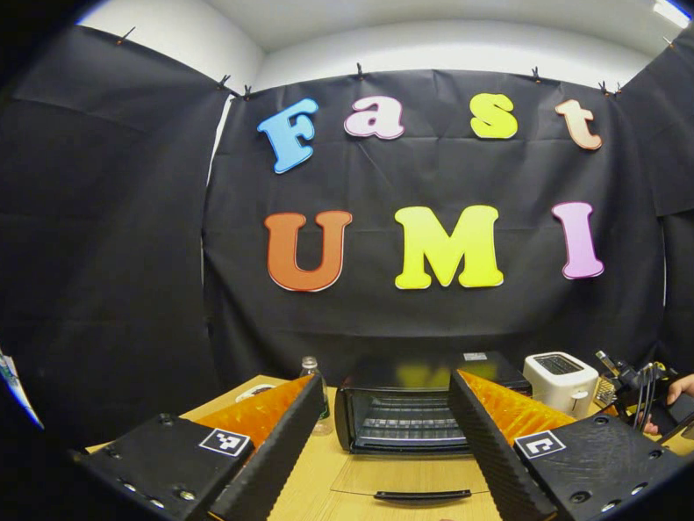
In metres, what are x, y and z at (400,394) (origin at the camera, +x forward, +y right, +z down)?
(0.375, 0.074, 0.230)

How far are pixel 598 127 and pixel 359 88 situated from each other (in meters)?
0.955

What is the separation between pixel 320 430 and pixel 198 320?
605mm

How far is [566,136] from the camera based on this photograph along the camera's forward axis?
2.257 feet

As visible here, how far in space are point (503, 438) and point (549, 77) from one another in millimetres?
1443

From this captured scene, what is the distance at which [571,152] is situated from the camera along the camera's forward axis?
68.0cm

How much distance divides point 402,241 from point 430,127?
46.3cm

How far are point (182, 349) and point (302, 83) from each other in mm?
1214

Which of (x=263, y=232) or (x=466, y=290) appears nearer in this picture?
(x=466, y=290)

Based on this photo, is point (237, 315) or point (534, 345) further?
point (237, 315)

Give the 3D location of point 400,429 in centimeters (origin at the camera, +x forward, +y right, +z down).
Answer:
(44.1, 8.9, 36.4)

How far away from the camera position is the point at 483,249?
75.5cm

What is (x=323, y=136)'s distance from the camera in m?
0.917

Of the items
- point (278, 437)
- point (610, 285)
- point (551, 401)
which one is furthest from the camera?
point (610, 285)

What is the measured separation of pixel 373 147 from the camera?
871 mm

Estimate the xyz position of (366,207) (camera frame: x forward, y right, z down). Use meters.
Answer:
(0.859, 0.059, -0.184)

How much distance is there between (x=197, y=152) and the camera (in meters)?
0.848

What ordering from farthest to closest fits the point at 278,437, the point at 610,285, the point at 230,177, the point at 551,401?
the point at 230,177 > the point at 610,285 > the point at 551,401 > the point at 278,437

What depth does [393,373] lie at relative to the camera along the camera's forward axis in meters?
0.454

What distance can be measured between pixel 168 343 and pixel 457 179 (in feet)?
3.599

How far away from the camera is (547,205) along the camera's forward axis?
0.709 metres

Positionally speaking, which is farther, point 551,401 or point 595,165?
point 595,165

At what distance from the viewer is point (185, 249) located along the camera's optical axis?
0.830 meters
